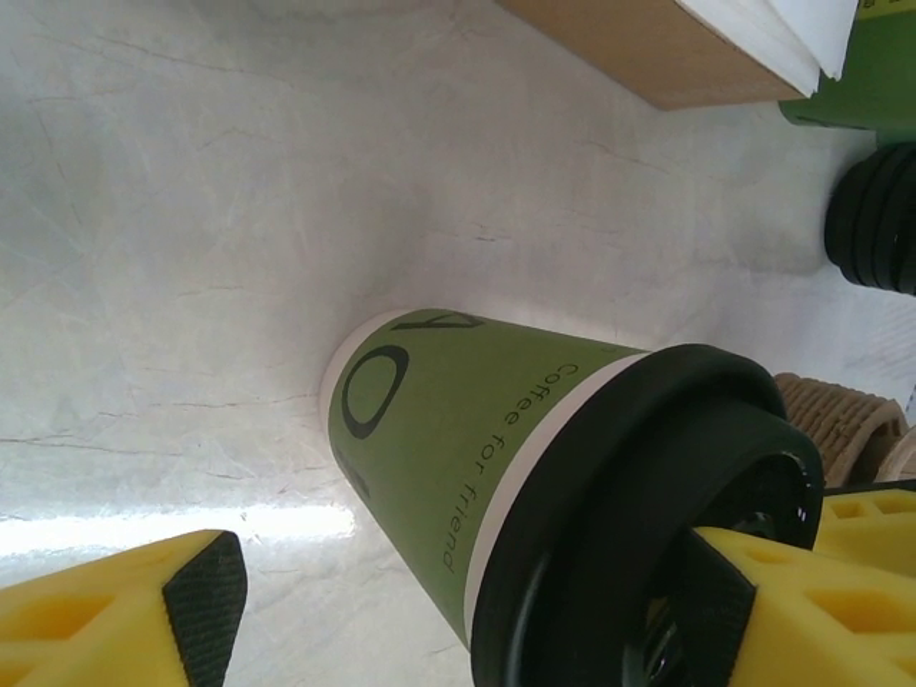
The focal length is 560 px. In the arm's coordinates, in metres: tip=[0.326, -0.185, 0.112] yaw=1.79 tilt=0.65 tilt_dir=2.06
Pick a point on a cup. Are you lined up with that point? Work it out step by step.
Cup: at (458, 430)
Going straight down, the gripper lands at: (454, 558)
Offset right in the picture ≈ 0.016 m
Offset up in the picture ≈ 0.011 m
Picture right, in the arm's axes = (cos(yaw), sin(yaw)) = (cos(1.79), sin(1.79)) = (-0.217, 0.976)
Picture up, in the arm's axes = (-sin(yaw), cos(yaw)) = (-0.976, -0.217)
Move = offset right · picture right + offset up · picture up = 0.016 · (-0.217, 0.976) + 0.011 · (-0.976, -0.217) = (-0.014, 0.013) m
New position = tip + move = (0.326, -0.185) + (-0.014, 0.013) = (0.312, -0.172) m
Distance to move = √((-0.014)² + 0.013²) = 0.019 m
Lined up (within 0.02 m)? 0.019 < 0.02, so yes
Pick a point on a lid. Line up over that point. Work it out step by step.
Lid: at (644, 515)
Going straight down, the gripper lands at: (454, 558)
Offset right in the picture ≈ 0.020 m
Offset up in the picture ≈ 0.011 m
Picture right, in the arm's axes = (cos(yaw), sin(yaw)) = (cos(1.79), sin(1.79)) = (-0.217, 0.976)
Picture up, in the arm's axes = (-sin(yaw), cos(yaw)) = (-0.976, -0.217)
Move = offset right · picture right + offset up · picture up = 0.020 · (-0.217, 0.976) + 0.011 · (-0.976, -0.217) = (-0.015, 0.017) m
New position = tip + move = (0.326, -0.185) + (-0.015, 0.017) = (0.311, -0.168) m
Distance to move = √((-0.015)² + 0.017²) = 0.023 m
Lined up before the move (within 0.02 m)? 0.023 ≥ 0.02, so no
